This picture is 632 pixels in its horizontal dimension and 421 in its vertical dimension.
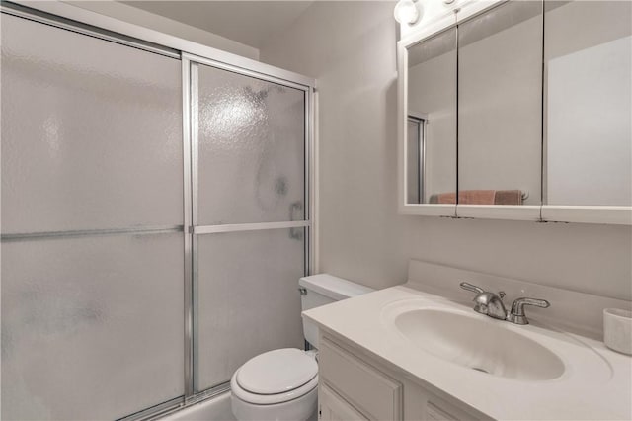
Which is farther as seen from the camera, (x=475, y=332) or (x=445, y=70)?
(x=445, y=70)

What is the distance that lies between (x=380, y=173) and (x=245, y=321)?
1.10 m

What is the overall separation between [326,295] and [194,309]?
2.21ft

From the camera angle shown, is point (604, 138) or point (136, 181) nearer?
point (604, 138)

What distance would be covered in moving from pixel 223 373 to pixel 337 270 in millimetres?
831

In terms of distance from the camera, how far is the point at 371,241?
153 centimetres

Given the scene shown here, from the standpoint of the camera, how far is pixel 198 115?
1491mm

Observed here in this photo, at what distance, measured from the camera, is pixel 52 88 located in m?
1.17

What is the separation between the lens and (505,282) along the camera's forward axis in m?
1.02

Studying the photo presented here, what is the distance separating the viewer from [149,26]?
2.01 metres

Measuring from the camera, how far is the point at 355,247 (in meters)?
1.62

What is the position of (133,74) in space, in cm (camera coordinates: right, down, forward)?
(-81, -60, 133)

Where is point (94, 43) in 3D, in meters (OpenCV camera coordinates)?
(-0.92, -0.69, 1.24)

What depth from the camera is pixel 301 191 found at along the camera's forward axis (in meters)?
1.87

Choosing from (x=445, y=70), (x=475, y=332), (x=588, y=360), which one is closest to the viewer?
(x=588, y=360)

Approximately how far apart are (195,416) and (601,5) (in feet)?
7.22

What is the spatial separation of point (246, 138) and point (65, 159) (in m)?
0.79

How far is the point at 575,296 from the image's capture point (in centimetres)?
87

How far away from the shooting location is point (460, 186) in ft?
3.64

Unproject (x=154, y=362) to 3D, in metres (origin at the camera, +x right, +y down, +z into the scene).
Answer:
(-0.77, 0.72, 1.43)

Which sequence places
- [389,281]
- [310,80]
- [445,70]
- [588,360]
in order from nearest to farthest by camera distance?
[588,360]
[445,70]
[389,281]
[310,80]

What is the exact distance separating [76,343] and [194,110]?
45.1 inches

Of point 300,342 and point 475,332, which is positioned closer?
point 475,332
